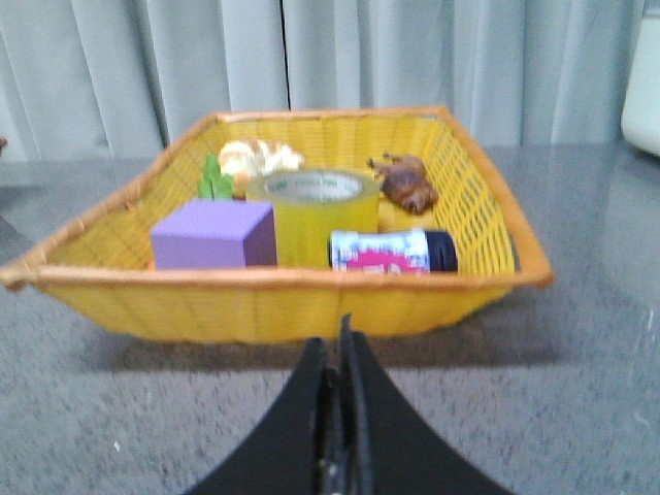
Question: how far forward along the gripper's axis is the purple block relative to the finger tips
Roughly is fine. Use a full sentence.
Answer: The purple block lies ahead of the gripper tips, along the gripper axis, by 183 mm.

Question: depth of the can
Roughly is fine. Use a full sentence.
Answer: The camera depth at the can is 311 mm.

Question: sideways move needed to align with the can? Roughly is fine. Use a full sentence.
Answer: Seen from the wrist camera, the can is offset from the fingertips by 36 mm right.

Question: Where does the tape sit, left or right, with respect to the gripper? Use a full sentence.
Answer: The lateral correction needed for the tape is to the left.

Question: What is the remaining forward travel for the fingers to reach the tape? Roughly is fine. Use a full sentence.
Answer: Ignoring sideways offset, the tape is ahead of the fingertips along the gripper's pointing direction by 255 mm.

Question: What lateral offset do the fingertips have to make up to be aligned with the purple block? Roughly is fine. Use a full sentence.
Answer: To line the gripper up with the purple block, it needs to move 71 mm left.

